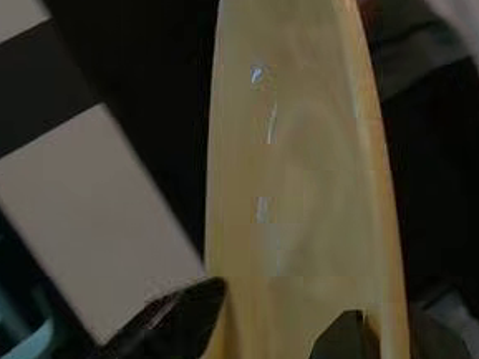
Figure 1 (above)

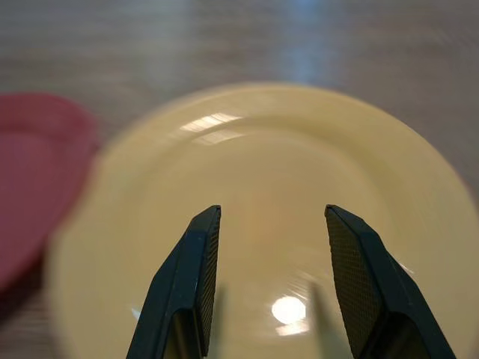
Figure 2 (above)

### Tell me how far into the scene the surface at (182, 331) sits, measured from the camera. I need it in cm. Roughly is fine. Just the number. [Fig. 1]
23

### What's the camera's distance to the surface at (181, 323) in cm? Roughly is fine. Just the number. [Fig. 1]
23

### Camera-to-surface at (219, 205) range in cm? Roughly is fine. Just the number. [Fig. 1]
21

